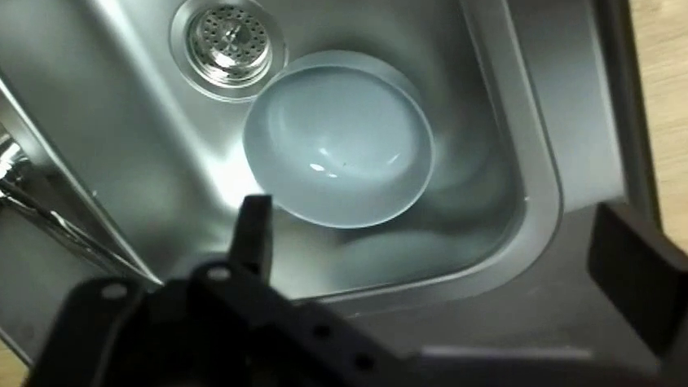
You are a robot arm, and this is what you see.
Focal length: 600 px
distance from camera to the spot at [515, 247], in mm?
Looks like 462 mm.
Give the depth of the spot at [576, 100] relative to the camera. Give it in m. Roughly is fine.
It's about 0.40 m away.
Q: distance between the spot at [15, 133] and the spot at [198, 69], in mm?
Estimated: 175 mm.
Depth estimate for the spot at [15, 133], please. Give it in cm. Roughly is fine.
47 cm, roughly.
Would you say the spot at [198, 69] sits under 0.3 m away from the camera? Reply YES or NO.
NO
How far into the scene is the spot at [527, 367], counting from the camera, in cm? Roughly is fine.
About 10 cm.
